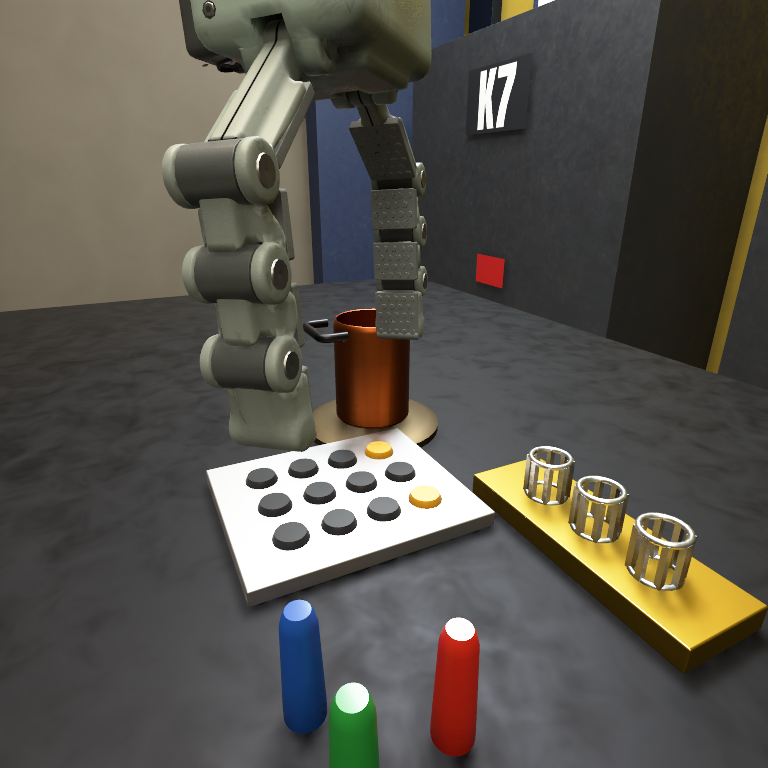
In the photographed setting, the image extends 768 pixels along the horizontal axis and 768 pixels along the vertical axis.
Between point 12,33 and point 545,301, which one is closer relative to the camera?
point 545,301

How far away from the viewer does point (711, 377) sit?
39.37 inches

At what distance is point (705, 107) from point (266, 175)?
2.326 m

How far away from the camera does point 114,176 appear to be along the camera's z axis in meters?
3.092

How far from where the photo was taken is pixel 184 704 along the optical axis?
38.0cm

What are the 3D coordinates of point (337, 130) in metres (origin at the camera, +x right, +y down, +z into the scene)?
(-0.292, -1.590, 3.278)

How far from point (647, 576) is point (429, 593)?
195 millimetres

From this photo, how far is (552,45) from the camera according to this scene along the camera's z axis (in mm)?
2056

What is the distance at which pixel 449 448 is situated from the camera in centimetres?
73.8

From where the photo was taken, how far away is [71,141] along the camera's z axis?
2948 millimetres

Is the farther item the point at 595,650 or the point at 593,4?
the point at 593,4

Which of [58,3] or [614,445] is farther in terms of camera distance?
[58,3]

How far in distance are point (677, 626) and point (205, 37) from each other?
0.484m

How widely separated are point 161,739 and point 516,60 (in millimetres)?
2574

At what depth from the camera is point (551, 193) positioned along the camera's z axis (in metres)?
2.186

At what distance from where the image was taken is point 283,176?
3513 mm

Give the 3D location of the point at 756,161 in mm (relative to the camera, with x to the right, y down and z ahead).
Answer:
(1500, -896, 2104)

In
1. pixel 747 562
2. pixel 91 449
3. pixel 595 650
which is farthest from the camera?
pixel 91 449

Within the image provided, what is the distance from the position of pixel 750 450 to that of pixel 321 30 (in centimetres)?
81.9

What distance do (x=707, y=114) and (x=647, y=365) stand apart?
1.413 meters

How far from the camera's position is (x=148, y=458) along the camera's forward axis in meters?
0.712

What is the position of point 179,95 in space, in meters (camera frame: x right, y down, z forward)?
(-1.214, -1.712, 3.102)

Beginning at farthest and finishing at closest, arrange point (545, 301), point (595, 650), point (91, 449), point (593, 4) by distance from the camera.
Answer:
point (545, 301), point (593, 4), point (91, 449), point (595, 650)
